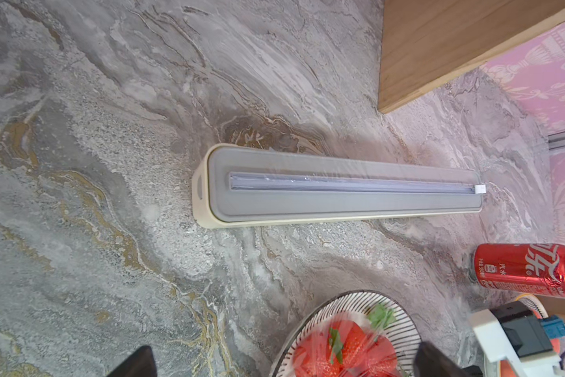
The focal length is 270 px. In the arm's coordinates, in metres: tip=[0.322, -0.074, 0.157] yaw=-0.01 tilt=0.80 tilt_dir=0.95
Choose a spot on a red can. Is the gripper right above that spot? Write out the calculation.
Red can: at (539, 267)
Where the gripper would land: (197, 296)
Offset right in the picture ≈ 0.416 m
Offset up in the picture ≈ 0.012 m
Picture right, in the arm's axes = (cos(yaw), sin(yaw)) = (cos(-0.01), sin(-0.01)) = (1.000, -0.010)
Picture up, in the arm's axes = (-sin(yaw), cos(yaw)) = (0.010, 1.000)
Move = offset right × picture right + offset up × picture up = 0.416 × (1.000, -0.010) + 0.012 × (0.010, 1.000) = (0.416, 0.008) m
New position = tip + move = (0.322, -0.074) + (0.416, 0.008) = (0.738, -0.066) m
Length of the move = √(0.416² + 0.008²) = 0.416 m
Lined up (within 0.02 m)? 0.416 ≥ 0.02, so no
